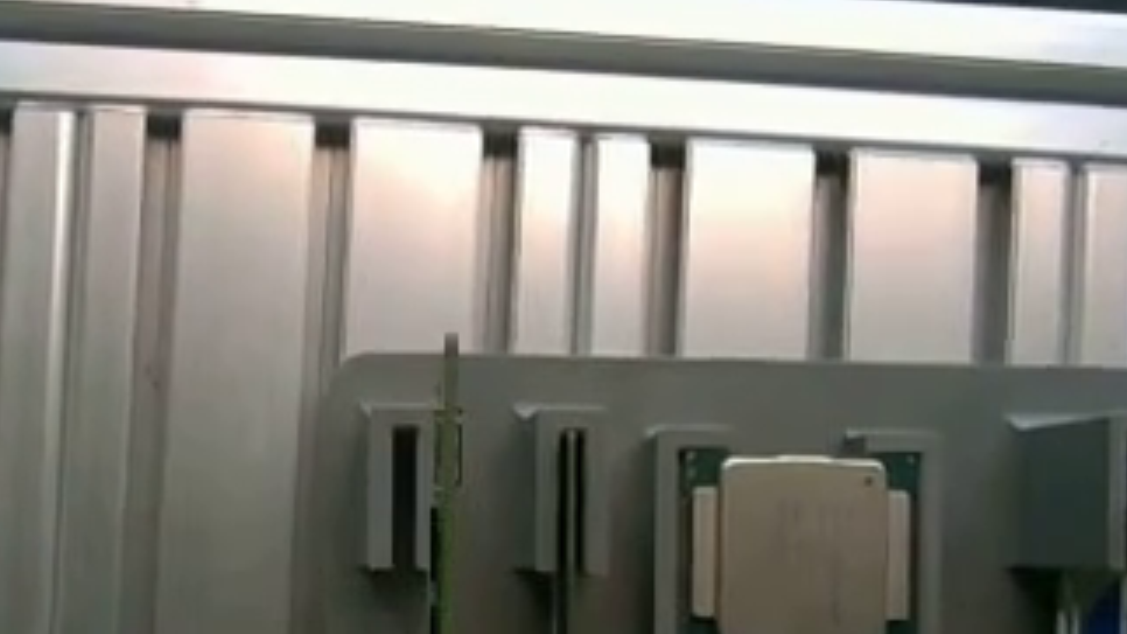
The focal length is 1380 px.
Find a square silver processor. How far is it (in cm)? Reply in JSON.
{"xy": [806, 544], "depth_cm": 30.5}
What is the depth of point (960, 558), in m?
0.32
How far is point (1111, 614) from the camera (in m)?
0.29
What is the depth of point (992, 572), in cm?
32.1
